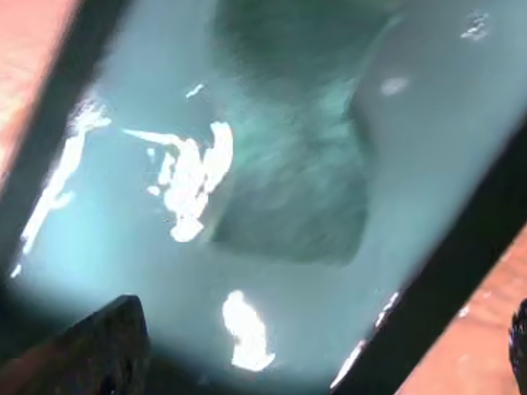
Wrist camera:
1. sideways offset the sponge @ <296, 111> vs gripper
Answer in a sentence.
Measured left/right from the fingertips, the sponge @ <296, 111> sits 1.2 cm left.
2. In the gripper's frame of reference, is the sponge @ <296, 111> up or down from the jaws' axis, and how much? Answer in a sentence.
To bring the jaws onto the sponge @ <296, 111> vertically in the wrist view, the gripper should travel 0.7 cm up.
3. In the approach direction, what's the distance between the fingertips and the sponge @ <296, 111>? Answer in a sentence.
Depth-wise, along the approach, the sponge @ <296, 111> lies in front of the fingers by 10.0 cm.
